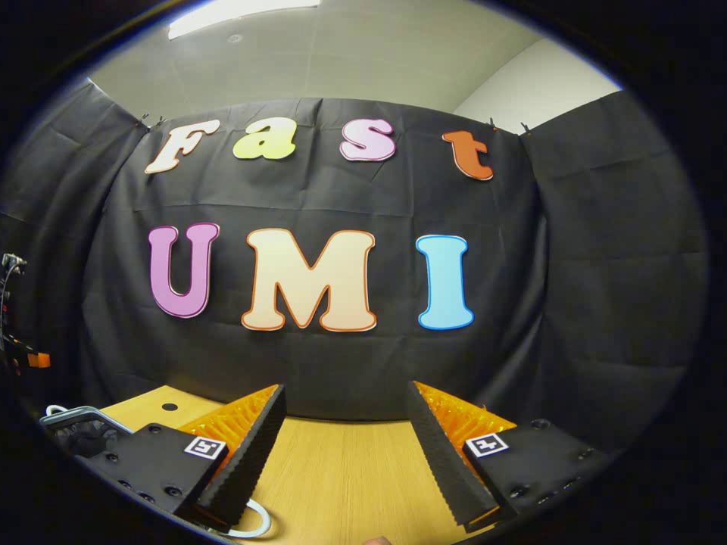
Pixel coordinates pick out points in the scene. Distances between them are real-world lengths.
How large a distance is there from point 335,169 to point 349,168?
4.4 cm

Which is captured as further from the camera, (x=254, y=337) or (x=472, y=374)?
(x=472, y=374)

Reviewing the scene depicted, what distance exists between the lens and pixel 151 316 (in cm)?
54.5

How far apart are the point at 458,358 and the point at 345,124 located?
98.6 cm

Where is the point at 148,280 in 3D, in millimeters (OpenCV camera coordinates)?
(-698, 23, 556)

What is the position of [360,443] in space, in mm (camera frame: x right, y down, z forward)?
(0, 518, 495)

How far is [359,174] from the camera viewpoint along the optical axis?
0.716 meters

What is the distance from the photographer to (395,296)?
2.171ft

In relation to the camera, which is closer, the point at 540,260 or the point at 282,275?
the point at 282,275

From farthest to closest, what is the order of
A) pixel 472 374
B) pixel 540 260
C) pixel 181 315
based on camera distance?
pixel 540 260 > pixel 472 374 > pixel 181 315

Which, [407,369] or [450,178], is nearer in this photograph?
[407,369]

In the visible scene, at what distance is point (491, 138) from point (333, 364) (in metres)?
1.181

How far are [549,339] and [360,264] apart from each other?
78.1cm

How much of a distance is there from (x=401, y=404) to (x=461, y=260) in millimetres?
530

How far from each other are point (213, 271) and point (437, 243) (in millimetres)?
659

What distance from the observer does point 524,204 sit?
0.752 m

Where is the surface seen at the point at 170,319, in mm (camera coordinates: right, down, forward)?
(-589, 162, 553)

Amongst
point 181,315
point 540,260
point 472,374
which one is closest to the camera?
point 181,315

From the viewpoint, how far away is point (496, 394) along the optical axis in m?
0.683

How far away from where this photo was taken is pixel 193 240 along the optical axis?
1.901 ft

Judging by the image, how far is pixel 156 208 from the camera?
1.915ft

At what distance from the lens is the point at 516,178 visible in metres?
0.771

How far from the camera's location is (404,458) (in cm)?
42.5
